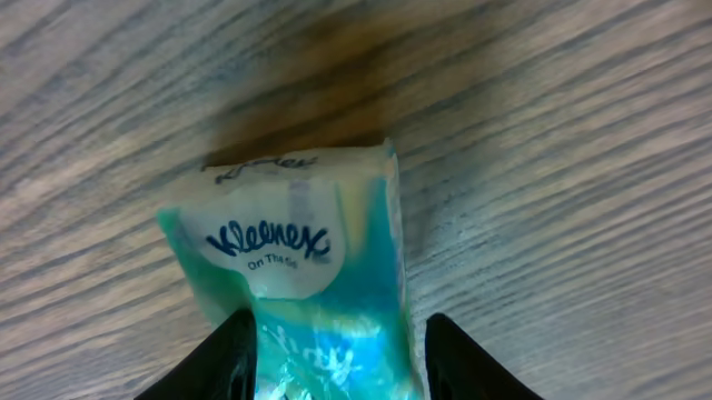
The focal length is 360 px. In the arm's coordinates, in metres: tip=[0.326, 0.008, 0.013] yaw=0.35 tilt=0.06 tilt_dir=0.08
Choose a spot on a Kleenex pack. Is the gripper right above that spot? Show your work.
Kleenex pack: at (285, 239)
Going straight down, the gripper lands at: (352, 330)
Gap right in the image ≈ -0.015 m
Gap up in the image ≈ 0.033 m
Image right, in the arm's axes = (cos(yaw), sin(yaw)) = (cos(0.35), sin(0.35)) = (0.939, 0.343)
Image up, in the arm's axes = (-sin(yaw), cos(yaw)) = (-0.343, 0.939)
Move = gap right × image right + gap up × image up = -0.015 × (0.939, 0.343) + 0.033 × (-0.343, 0.939) = (-0.025, 0.026) m
Goal = tip + move = (0.326, 0.008) + (-0.025, 0.026) = (0.301, 0.034) m
Length of the move = √((-0.025)² + 0.026²) = 0.036 m
Lined up (within 0.02 m)? 0.036 ≥ 0.02, so no
